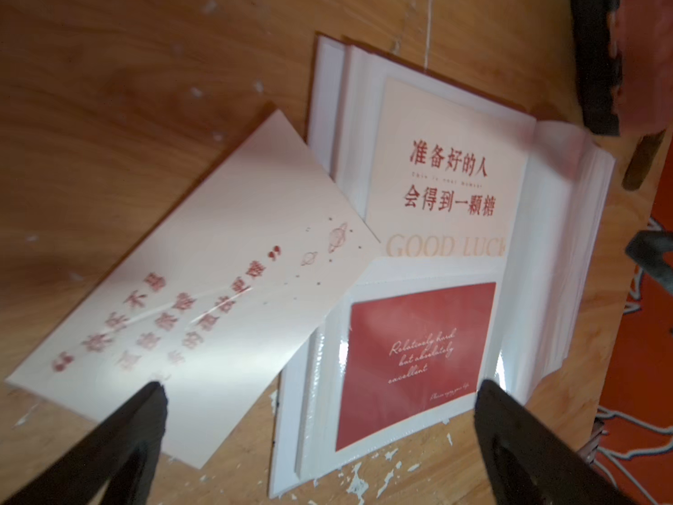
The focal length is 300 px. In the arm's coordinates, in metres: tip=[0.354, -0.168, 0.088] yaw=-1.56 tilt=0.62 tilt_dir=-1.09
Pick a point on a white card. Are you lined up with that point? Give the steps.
White card: pixel (213, 302)
Spot straight below the gripper: (246, 309)
Error right in the picture ~ -0.016 m
Error up in the picture ~ 0.008 m
Picture right, in the arm's axes = (cos(yaw), sin(yaw)) = (cos(-1.56), sin(-1.56)) = (0.011, -1.000)
Picture up, in the arm's axes = (-sin(yaw), cos(yaw)) = (1.000, 0.011)
Move = error right * picture right + error up * picture up = -0.016 * (0.011, -1.000) + 0.008 * (1.000, 0.011) = (0.008, 0.016) m
Target = tip + move = (0.354, -0.168) + (0.008, 0.016) = (0.362, -0.152) m
Distance to move = sqrt(0.008**2 + 0.016**2) = 0.018 m
Lined up (within 0.02 m)? 0.018 < 0.02, so yes
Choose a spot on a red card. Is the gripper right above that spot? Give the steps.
Red card: pixel (418, 336)
Spot straight below the gripper: (246, 309)
Error right in the picture ~ 0.119 m
Error up in the picture ~ -0.047 m
Picture right, in the arm's axes = (cos(yaw), sin(yaw)) = (cos(-1.56), sin(-1.56)) = (0.011, -1.000)
Picture up, in the arm's axes = (-sin(yaw), cos(yaw)) = (1.000, 0.011)
Move = error right * picture right + error up * picture up = 0.119 * (0.011, -1.000) + (-0.047) * (1.000, 0.011) = (-0.046, -0.120) m
Target = tip + move = (0.354, -0.168) + (-0.046, -0.120) = (0.308, -0.288) m
Distance to move = sqrt((-0.046)**2 + (-0.120)**2) = 0.129 m
Lined up (within 0.02 m)? 0.129 >= 0.02, so no
